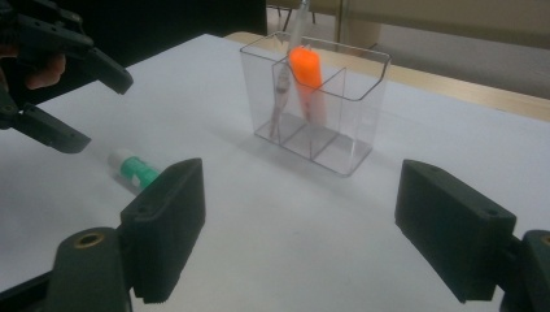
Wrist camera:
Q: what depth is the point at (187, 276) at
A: About 0.212 m.
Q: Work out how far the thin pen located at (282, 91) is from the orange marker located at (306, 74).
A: It's about 0.035 m.
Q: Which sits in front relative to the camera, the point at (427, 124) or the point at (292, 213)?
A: The point at (292, 213), it seems.
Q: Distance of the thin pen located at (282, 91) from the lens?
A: 0.261 m, roughly.
